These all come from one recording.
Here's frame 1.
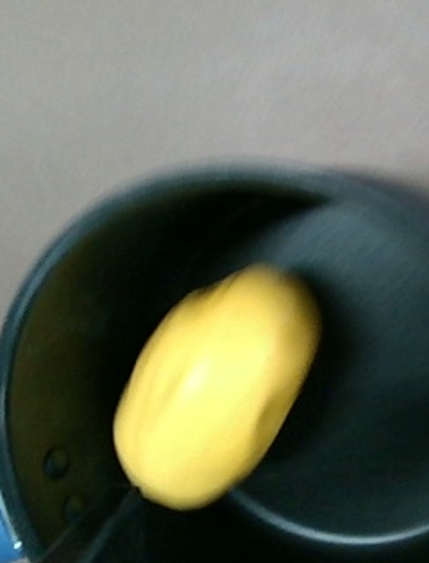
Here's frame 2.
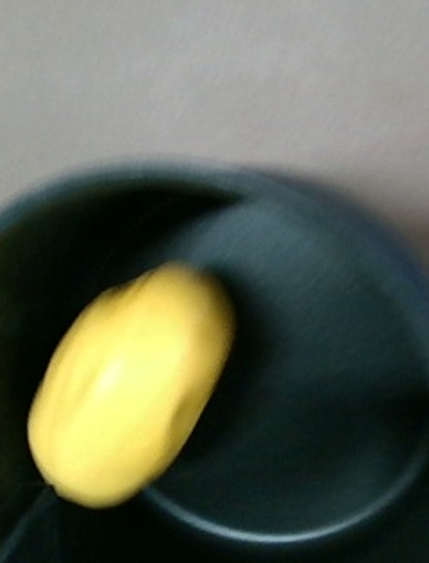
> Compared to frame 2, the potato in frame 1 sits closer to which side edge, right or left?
right
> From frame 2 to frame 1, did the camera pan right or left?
left
